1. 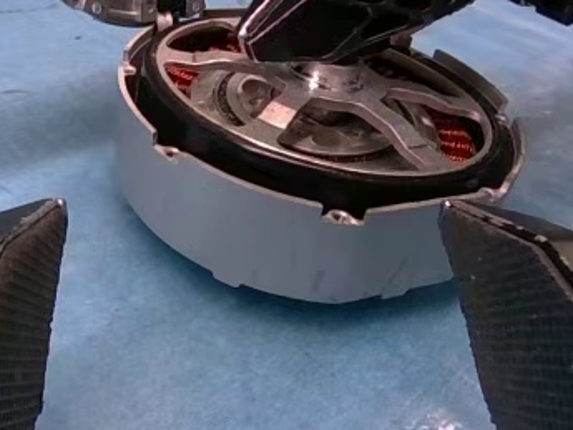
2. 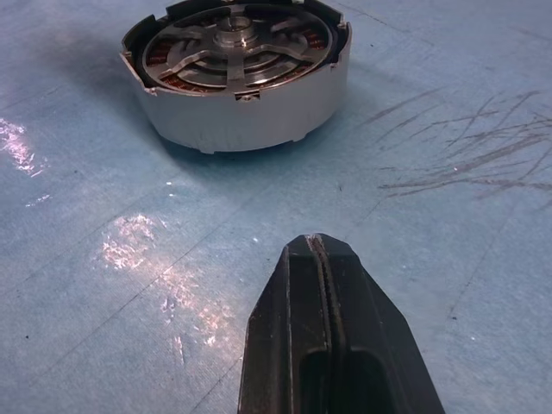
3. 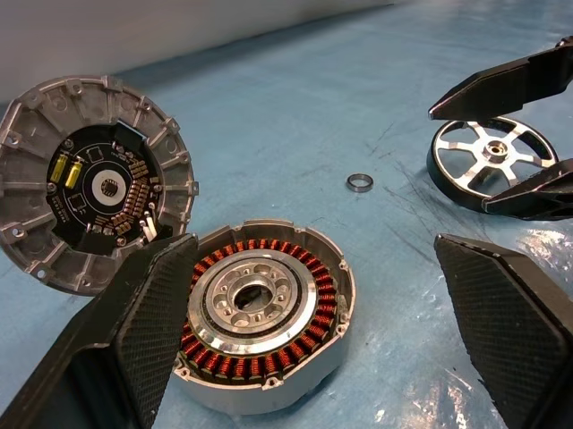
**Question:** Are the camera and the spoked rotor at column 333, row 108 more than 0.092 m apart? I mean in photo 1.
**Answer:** Yes.

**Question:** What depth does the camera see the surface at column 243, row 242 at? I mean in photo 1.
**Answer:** It's about 0.132 m away.

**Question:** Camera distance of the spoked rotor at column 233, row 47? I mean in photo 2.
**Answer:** I'd say 0.144 m.

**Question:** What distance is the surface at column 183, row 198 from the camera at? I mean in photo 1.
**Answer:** Roughly 0.132 m from the viewpoint.

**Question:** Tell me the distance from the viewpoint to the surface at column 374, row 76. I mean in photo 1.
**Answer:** About 0.166 m.

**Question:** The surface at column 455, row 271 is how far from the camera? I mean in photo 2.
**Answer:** 0.105 m.

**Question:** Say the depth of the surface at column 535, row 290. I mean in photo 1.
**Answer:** Looks like 0.083 m.

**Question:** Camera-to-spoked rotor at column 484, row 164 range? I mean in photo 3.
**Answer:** I'd say 0.238 m.

